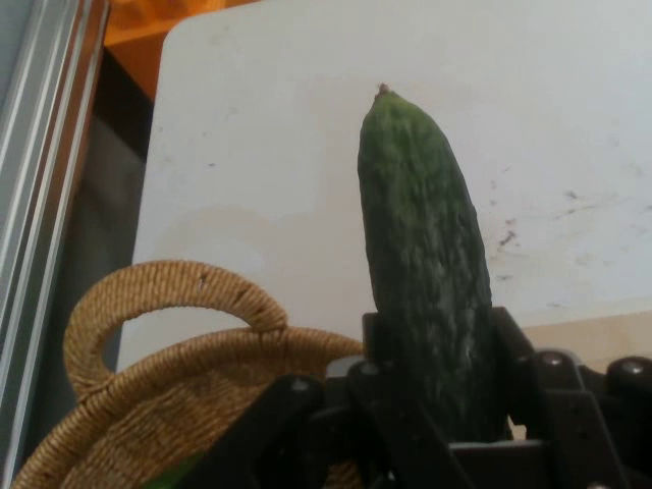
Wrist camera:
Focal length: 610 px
How far away from the viewer does point [453, 67] sit?
Answer: About 44.5 centimeters.
How far away from the viewer does the basket handle at [163, 303] sit?
Answer: About 26.0 centimeters.
How far away from the viewer does point [496, 194] sit?
Answer: About 39.0 centimeters.
How far away from the viewer does the cucumber at [424, 265] sit?
Answer: About 15.6 centimeters.
How far away from the viewer does point [495, 378] sit?
Answer: About 15.4 centimeters.
How far away from the viewer does point [201, 37] sit?
Answer: About 52.8 centimeters.
